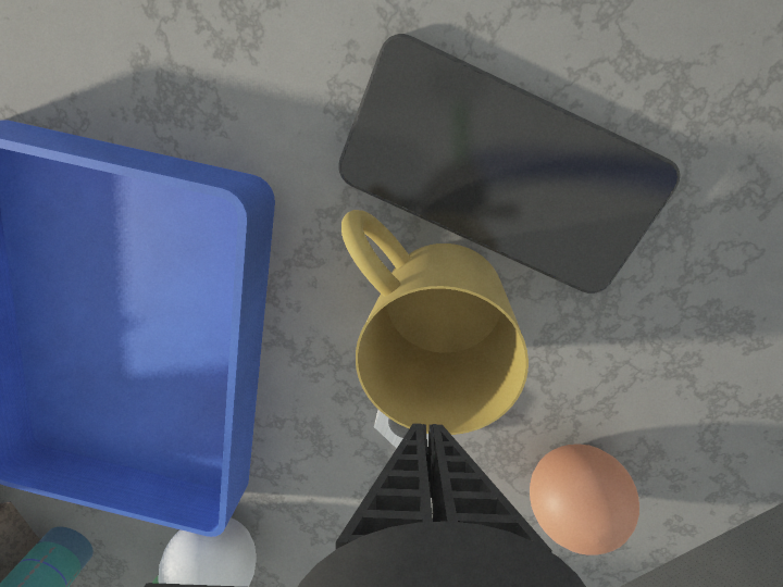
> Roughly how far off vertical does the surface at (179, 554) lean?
About 27 degrees.
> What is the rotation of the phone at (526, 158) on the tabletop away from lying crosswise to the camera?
About 23 degrees.
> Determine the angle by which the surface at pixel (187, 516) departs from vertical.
About 0 degrees.
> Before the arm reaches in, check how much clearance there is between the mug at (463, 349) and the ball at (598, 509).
About 7.6 centimetres.
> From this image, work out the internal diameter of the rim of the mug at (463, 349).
About 7.5 centimetres.
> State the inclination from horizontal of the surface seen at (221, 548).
About 78 degrees.
